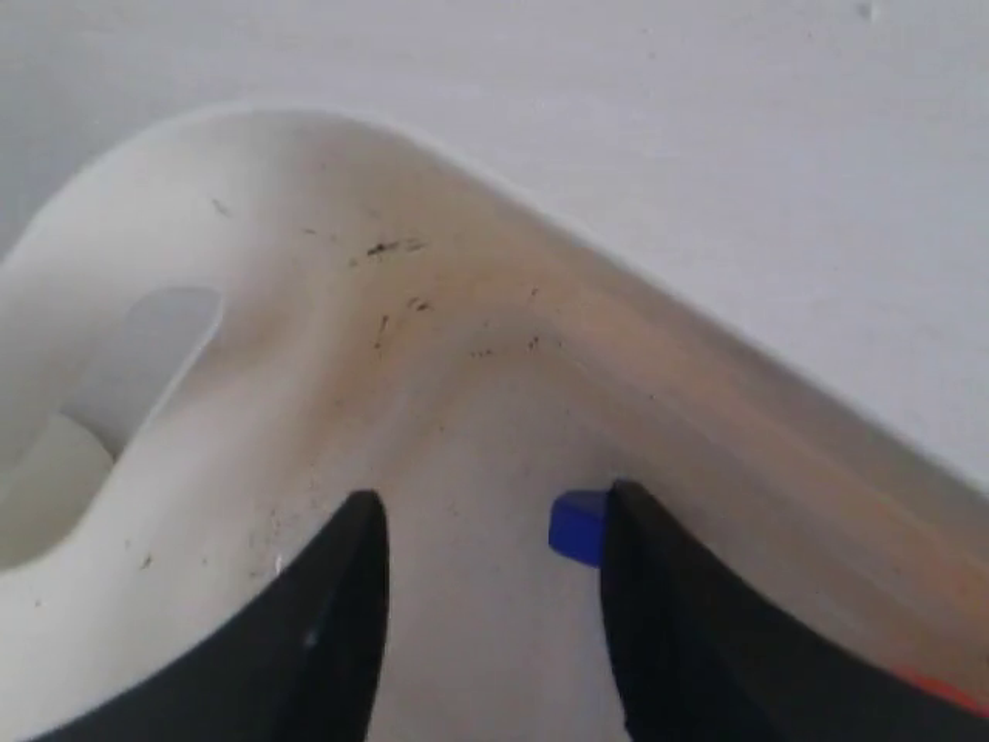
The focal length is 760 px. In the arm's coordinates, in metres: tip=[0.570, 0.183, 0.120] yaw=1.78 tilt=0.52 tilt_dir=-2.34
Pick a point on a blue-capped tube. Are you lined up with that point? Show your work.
Blue-capped tube: pixel (577, 529)
Going straight down, the gripper lands at: (606, 476)
Gap right in the picture: about -0.008 m
Gap up in the picture: about -0.016 m
Picture right, in the arm's axes = (cos(yaw), sin(yaw)) = (cos(1.78), sin(1.78)) = (-0.208, 0.978)
Picture up, in the arm's axes = (-sin(yaw), cos(yaw)) = (-0.978, -0.208)
Move = gap right * picture right + gap up * picture up = -0.008 * (-0.208, 0.978) + (-0.016) * (-0.978, -0.208) = (0.017, -0.004) m
New position = tip + move = (0.570, 0.183) + (0.017, -0.004) = (0.587, 0.179) m
Distance to move = sqrt(0.017^2 + (-0.004)^2) = 0.017 m
Lined up (within 0.02 m)? 0.017 < 0.02, so yes
